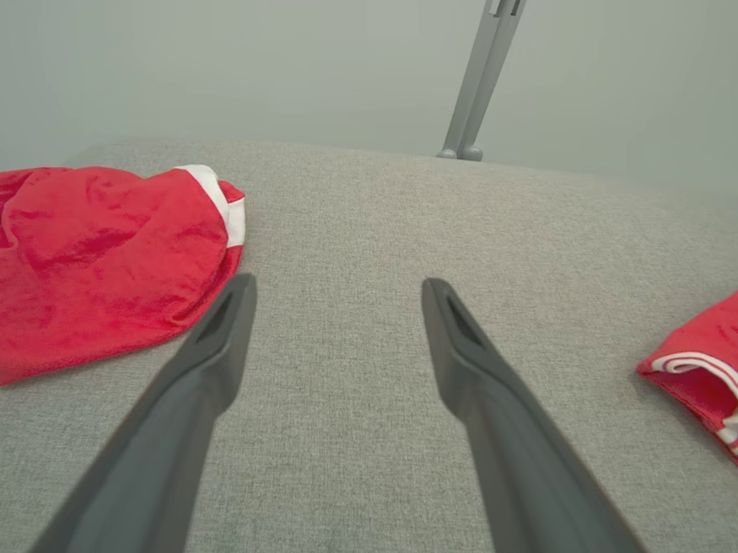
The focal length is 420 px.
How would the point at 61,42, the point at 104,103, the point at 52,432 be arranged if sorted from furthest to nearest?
the point at 104,103 > the point at 61,42 > the point at 52,432

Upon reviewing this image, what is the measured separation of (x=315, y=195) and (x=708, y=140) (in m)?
0.893

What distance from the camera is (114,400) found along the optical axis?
0.204 meters

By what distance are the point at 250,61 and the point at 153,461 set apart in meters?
0.677

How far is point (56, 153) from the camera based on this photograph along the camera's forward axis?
650 mm

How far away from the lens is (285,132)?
2.291ft

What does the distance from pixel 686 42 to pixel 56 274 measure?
95.4cm

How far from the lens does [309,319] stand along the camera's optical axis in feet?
0.862

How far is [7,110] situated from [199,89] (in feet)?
1.056

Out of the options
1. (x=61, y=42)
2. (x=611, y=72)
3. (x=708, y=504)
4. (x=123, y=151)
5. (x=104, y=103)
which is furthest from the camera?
(x=611, y=72)

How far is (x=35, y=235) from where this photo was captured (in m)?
0.225

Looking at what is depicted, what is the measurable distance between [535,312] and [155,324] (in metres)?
0.251

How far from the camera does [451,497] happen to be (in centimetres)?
20.9

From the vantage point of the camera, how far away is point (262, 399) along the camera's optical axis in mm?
221

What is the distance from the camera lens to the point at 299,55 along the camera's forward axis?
61.9cm

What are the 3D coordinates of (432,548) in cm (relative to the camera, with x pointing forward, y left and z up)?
(19.3, -2.9, -12.5)

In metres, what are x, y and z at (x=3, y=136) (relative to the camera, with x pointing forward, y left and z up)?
(0.615, 0.621, 0.239)

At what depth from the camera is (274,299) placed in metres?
0.269

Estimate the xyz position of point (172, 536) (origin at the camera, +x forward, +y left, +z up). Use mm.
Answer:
(61, 31, -41)

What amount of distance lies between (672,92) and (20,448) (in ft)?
3.343

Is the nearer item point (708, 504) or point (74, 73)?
point (708, 504)

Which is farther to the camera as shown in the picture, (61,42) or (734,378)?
(61,42)
